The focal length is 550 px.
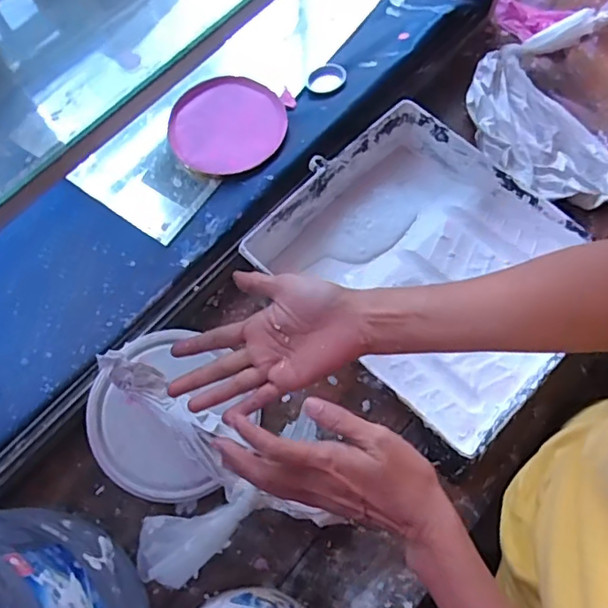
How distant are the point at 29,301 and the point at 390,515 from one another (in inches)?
19.30

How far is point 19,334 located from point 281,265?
0.313 meters

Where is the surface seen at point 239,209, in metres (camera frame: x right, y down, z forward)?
(-0.077, -0.111, 0.650)

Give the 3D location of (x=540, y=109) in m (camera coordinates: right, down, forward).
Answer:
(0.310, -0.255, 0.720)

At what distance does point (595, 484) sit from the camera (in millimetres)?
291

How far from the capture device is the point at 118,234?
66.7cm

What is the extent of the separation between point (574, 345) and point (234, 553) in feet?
1.316

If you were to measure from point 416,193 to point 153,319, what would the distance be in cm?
36.5

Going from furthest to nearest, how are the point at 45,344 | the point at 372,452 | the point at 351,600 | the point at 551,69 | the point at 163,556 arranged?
the point at 551,69 → the point at 45,344 → the point at 351,600 → the point at 163,556 → the point at 372,452

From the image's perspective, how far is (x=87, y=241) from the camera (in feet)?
2.188

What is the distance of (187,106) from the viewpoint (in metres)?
0.710

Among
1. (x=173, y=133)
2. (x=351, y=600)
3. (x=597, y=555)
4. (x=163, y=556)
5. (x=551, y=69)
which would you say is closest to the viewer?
(x=597, y=555)

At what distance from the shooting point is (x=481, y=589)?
34.2cm

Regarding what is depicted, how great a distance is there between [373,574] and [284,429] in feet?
0.581

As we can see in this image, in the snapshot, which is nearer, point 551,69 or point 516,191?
point 516,191

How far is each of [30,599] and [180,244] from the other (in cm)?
39.9

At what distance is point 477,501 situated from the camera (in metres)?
0.591

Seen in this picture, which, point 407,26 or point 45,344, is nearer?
point 45,344

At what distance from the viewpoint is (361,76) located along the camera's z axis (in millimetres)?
722

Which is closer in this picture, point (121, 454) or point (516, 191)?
point (121, 454)

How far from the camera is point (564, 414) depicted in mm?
635

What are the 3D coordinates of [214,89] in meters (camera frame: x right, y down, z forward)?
(-0.116, -0.278, 0.713)

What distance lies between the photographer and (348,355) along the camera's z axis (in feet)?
1.408
